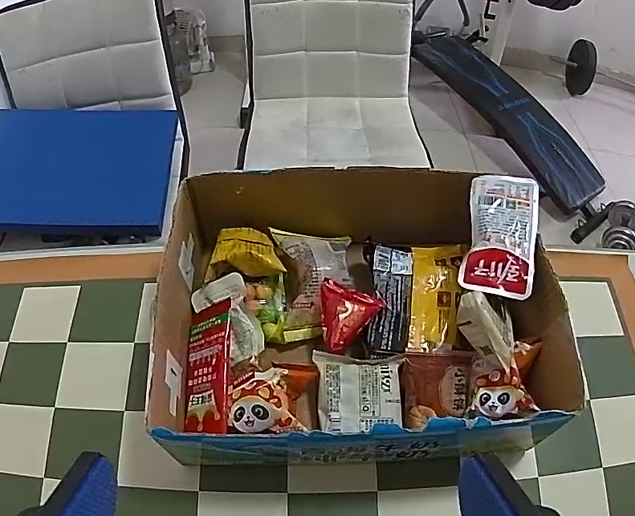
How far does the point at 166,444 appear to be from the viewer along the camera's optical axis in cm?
33.3

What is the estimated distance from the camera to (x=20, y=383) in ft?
1.44

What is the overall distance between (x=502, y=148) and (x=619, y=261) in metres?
1.33

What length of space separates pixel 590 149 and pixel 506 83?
0.49 metres

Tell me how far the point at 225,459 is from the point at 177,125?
82.2 cm

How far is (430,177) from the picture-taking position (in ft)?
1.54

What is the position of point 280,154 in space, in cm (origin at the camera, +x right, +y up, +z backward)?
(-8.0, 23.1, -108.0)

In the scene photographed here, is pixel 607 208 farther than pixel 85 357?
Yes

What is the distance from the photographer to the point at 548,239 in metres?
1.51

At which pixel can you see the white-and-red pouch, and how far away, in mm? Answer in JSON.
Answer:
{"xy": [501, 249], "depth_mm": 418}

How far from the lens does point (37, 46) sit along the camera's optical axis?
890 mm

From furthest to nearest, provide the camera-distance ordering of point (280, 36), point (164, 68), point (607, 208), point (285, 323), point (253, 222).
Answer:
point (607, 208) > point (280, 36) > point (164, 68) > point (253, 222) > point (285, 323)

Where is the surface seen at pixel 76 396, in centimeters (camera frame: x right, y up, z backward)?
(-23.9, -13.4, -43.4)

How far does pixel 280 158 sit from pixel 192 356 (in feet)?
2.32

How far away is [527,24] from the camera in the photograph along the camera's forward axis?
2.02 meters

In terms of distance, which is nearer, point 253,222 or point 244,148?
point 253,222

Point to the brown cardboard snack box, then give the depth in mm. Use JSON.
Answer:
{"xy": [563, 329], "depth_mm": 378}

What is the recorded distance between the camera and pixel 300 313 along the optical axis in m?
0.46

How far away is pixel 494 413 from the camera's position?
383 mm
